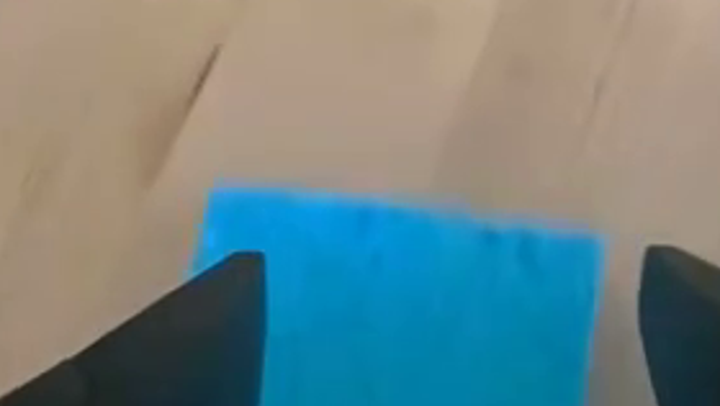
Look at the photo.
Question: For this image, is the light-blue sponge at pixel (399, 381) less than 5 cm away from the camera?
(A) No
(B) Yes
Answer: (A)

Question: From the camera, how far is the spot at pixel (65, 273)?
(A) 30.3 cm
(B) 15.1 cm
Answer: (B)

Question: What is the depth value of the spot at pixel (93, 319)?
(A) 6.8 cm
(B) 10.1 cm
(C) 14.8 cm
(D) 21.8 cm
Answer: (C)

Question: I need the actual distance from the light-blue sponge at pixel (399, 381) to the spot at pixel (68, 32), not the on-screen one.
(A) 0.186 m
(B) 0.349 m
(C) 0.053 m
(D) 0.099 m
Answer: (D)

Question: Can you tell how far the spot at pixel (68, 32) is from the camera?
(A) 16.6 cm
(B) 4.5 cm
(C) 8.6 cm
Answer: (A)

